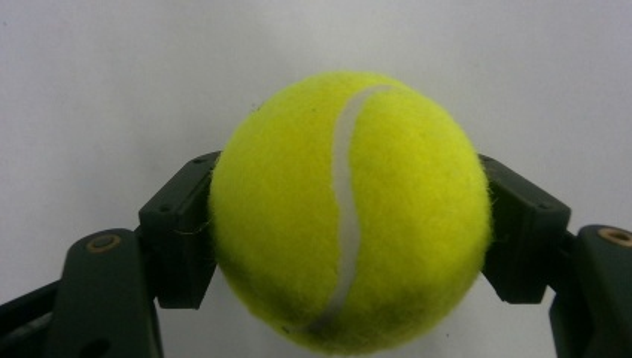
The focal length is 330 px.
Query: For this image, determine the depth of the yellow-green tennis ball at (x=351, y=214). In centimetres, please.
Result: 6.1 cm.
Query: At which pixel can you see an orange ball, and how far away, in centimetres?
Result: Can't see any orange ball.
